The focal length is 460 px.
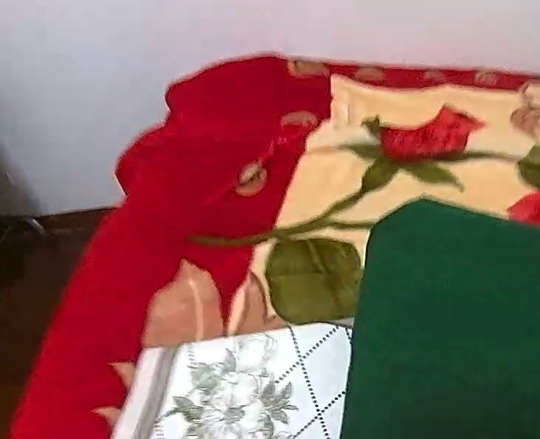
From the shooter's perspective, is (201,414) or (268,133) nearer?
(201,414)

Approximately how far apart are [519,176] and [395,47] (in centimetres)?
43.4

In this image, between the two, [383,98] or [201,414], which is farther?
[383,98]

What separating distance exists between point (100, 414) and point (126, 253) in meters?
0.24

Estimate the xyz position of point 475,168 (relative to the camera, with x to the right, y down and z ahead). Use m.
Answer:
(0.299, -0.087, 0.630)

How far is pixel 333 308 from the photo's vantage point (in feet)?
1.66

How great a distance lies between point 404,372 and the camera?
0.36m

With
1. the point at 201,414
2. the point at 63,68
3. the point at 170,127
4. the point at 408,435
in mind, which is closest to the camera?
the point at 408,435

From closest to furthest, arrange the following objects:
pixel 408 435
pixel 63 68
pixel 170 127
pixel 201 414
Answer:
1. pixel 408 435
2. pixel 201 414
3. pixel 170 127
4. pixel 63 68

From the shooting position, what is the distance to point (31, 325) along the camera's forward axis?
1.27 metres

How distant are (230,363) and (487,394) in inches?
10.87

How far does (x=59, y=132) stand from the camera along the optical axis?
129.1 cm

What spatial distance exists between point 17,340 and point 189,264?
3.240ft

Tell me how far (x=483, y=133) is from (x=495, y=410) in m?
0.51

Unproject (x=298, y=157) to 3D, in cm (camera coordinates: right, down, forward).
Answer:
(4.3, -10.0, 72.7)

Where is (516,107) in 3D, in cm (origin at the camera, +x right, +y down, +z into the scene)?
(43.0, -22.8, 72.9)

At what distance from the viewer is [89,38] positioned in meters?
1.04

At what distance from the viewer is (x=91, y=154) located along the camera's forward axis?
4.361ft

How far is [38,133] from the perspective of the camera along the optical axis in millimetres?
1304

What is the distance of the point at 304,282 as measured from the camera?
21.30 inches

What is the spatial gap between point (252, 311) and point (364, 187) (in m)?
0.25

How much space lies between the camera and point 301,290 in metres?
0.53

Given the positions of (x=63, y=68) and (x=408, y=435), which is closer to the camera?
(x=408, y=435)
